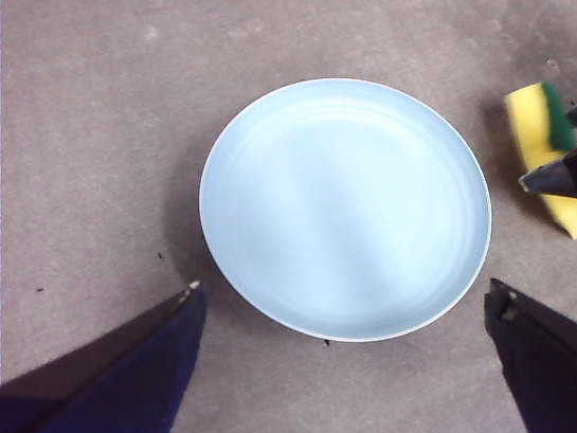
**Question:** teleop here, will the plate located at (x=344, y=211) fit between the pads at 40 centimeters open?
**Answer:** yes

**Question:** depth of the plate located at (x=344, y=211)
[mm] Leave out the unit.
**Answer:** 350

